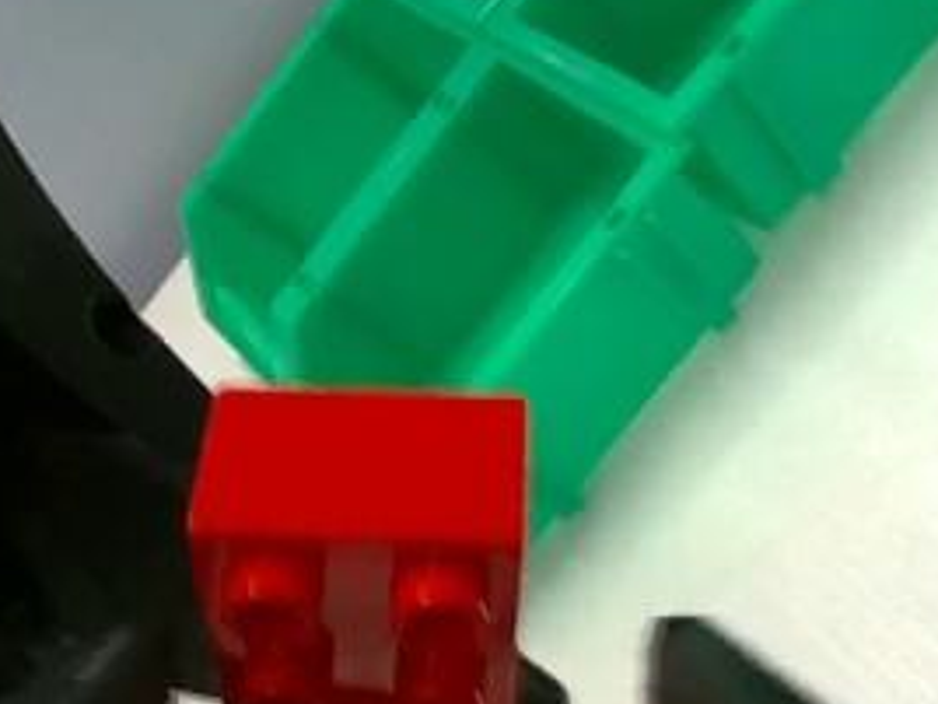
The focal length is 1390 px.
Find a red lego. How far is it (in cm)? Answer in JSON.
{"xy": [358, 516], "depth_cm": 13.0}
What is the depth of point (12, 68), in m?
0.704
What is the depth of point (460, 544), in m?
0.128
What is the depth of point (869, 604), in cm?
42.4
